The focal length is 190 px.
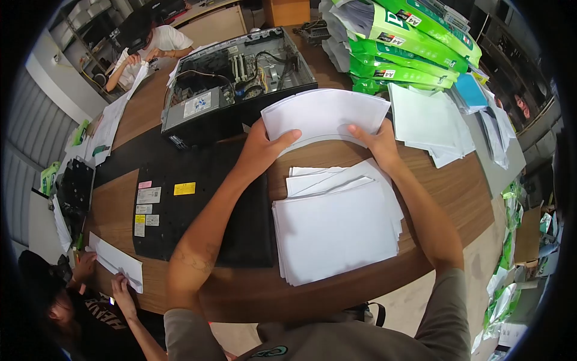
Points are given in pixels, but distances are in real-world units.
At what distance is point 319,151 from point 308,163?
36mm

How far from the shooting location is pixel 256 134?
0.968 feet

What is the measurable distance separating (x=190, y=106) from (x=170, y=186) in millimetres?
188

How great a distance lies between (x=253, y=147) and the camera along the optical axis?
0.295m

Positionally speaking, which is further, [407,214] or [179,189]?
[179,189]

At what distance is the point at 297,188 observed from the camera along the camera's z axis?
1.182 feet

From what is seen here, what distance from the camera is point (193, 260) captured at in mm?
251

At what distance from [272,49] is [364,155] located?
1.645 ft

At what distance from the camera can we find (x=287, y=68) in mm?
487

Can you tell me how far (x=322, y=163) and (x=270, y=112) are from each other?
163 millimetres

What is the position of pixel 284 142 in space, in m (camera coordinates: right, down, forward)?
(-0.005, -0.054, 0.299)

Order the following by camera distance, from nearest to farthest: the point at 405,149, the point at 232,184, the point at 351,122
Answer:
1. the point at 232,184
2. the point at 351,122
3. the point at 405,149

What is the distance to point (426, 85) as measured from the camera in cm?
36.6

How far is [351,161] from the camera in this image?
0.373m

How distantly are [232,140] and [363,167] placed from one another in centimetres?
30.1

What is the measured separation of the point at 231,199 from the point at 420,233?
35.7 cm

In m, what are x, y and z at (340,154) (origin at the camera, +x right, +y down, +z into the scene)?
(0.113, -0.045, 0.382)

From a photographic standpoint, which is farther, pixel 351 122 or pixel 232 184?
pixel 351 122

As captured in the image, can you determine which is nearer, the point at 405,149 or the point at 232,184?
the point at 232,184

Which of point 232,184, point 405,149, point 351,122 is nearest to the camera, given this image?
point 232,184

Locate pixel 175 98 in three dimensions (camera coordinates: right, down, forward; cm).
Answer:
(-32.2, -22.2, 42.7)

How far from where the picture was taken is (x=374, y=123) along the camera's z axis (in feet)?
0.993

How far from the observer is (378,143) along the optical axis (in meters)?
0.304
